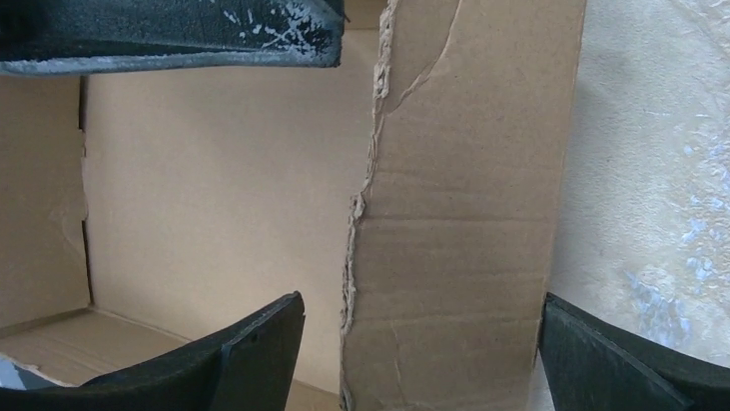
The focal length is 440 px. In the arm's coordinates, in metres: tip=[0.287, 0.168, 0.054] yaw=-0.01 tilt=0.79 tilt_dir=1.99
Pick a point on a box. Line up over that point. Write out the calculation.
Box: at (203, 163)
Going straight down, the gripper lands at: (418, 290)
Error right in the image: about -0.151 m
Error up in the image: about 0.043 m
Image right, in the arm's axes = (cos(yaw), sin(yaw)) = (cos(-0.01), sin(-0.01)) = (1.000, -0.010)
Image up, in the arm's axes = (-sin(yaw), cos(yaw)) = (0.010, 1.000)
Move = error right * image right + error up * image up = -0.151 * (1.000, -0.010) + 0.043 * (0.010, 1.000) = (-0.151, 0.045) m
Goal = tip + move = (0.287, 0.168) + (-0.151, 0.045) = (0.136, 0.213) m
Distance to move = sqrt((-0.151)^2 + 0.045^2) = 0.158 m
Already lined up (within 0.02 m)? 0.158 >= 0.02, so no
